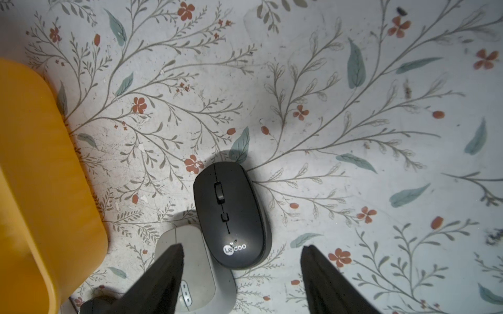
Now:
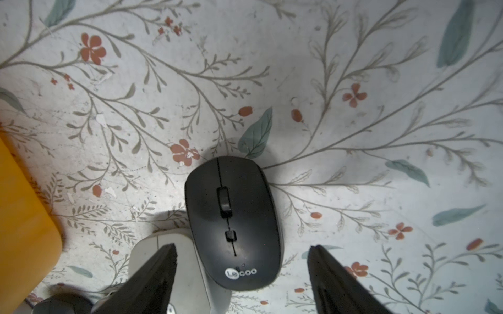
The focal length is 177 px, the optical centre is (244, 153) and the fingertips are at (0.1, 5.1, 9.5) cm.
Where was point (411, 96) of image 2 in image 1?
[339, 108]
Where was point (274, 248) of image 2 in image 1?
[257, 225]
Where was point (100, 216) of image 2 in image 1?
[136, 220]
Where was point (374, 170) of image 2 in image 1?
[329, 164]
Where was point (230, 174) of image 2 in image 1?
[223, 173]
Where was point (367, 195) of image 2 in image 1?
[330, 185]
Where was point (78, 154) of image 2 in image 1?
[125, 172]
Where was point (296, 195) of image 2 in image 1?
[275, 189]
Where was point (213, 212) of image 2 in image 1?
[212, 201]
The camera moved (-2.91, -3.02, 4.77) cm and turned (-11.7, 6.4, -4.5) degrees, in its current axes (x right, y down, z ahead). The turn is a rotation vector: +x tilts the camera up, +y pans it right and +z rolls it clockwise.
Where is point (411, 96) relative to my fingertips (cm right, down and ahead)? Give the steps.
Same point in image 1: (339, 108)
Lens distortion: small
Corrected for the turn = (339, 108) rotated by (11.7, -6.4, 4.5) degrees = (325, 78)
Disparity in x = 325 - 411 = -86 px
Pixels from centre = 325 - 244 = 81 px
Depth = (focal length · move right - pixels from centre · move ahead) / disparity = (177 · (-2.91) - 81 · 4.77) / (-86) = (-515.07 - 386.37) / (-86) = -901.44 / (-86) = 10.5 cm
Right of the camera ≈ 10.0 cm
Down from the camera ≈ -3.2 cm
Offset = (right, down, depth) - fingertips = (10.0, -3.2, 10.5) - (0.1, 5.1, 9.5) = (9.9, -8.3, 1.0) cm
Between the fingers? no
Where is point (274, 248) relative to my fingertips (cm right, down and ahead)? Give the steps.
Same point in image 1: (257, 225)
Lens distortion: small
Corrected for the turn = (257, 225) rotated by (11.7, -6.4, 4.5) degrees = (233, 186)
Disparity in y = 186 - 248 = -62 px
Pixels from centre = 186 - 153 = 33 px
Depth = (focal length · move down - pixels from centre · move ahead) / disparity = (177 · (-3.02) - 33 · 4.77) / (-62) = (-534.54 - 157.41) / (-62) = -691.95 / (-62) = 11.2 cm
Right of the camera ≈ 1.9 cm
Down from the camera ≈ 5.6 cm
Offset = (right, down, depth) - fingertips = (1.9, 5.6, 11.2) - (0.1, 5.1, 9.5) = (1.8, 0.5, 1.7) cm
Between the fingers? maybe
